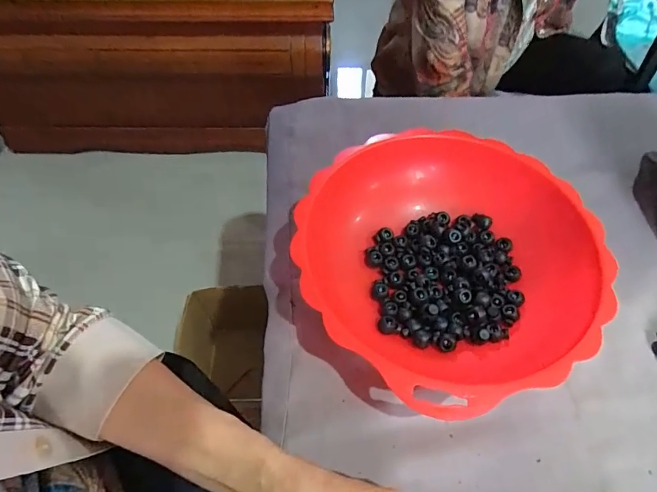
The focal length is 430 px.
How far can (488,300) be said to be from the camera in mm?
365

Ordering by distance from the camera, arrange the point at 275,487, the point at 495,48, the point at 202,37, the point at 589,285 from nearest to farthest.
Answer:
1. the point at 275,487
2. the point at 589,285
3. the point at 495,48
4. the point at 202,37

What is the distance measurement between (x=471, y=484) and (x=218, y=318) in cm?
66.8

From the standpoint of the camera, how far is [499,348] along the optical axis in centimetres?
34.9

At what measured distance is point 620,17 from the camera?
978 mm

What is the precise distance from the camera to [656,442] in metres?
0.325

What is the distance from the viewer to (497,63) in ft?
2.642

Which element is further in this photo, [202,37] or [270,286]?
[202,37]

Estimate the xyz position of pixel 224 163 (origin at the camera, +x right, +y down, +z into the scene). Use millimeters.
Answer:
(-312, -249, 1308)

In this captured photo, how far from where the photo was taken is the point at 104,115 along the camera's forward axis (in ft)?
3.861

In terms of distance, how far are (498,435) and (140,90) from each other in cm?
111.7

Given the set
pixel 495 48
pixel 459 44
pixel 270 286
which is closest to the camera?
pixel 270 286

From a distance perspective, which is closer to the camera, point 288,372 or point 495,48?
point 288,372

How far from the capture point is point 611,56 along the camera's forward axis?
865 millimetres

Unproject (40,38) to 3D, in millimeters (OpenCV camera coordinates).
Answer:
(-648, -468, 990)

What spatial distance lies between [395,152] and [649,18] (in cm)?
100.7

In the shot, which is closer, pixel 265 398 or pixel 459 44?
pixel 265 398

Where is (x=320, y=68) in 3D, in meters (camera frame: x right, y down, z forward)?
(-0.018, -0.416, 1.011)

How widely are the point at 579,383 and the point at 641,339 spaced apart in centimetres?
8.1

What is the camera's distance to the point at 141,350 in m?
0.333

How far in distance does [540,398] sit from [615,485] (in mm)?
73

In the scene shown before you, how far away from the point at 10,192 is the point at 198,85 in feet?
2.385

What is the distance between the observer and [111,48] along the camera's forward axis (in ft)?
3.295
